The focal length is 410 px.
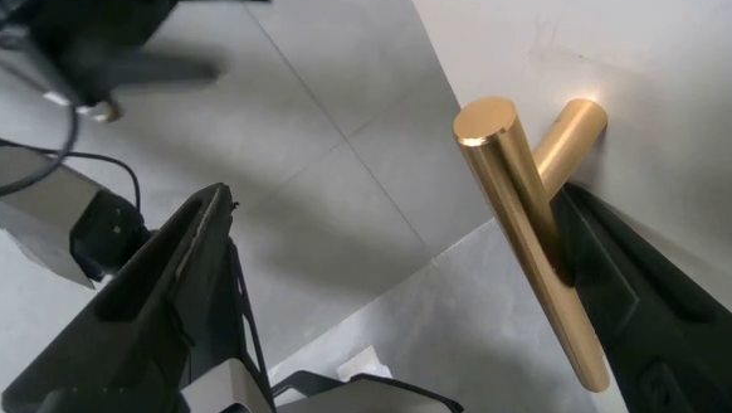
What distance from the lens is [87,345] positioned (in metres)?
0.066

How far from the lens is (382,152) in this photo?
72.9cm

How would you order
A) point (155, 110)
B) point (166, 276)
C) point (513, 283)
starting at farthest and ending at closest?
point (513, 283), point (155, 110), point (166, 276)

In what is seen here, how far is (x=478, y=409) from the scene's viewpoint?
0.739m

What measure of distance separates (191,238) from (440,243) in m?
0.869

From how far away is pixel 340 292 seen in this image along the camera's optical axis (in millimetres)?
954

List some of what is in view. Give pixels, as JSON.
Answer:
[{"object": "gold door handle", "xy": [525, 220]}]

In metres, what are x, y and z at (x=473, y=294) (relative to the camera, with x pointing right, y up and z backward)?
(0.223, -0.182, -0.855)

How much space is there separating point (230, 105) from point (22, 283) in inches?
19.38

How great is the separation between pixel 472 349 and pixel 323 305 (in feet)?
1.155

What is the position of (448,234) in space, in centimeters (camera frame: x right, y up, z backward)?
(18.4, -6.3, -92.1)

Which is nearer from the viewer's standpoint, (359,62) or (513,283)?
(359,62)

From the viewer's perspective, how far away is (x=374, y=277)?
0.948 meters

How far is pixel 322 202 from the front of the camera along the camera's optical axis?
30.15 inches

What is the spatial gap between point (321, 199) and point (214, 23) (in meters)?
0.346

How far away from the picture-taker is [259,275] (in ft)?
2.771

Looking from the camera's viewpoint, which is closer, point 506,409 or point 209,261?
point 209,261

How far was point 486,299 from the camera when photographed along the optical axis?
0.834 m
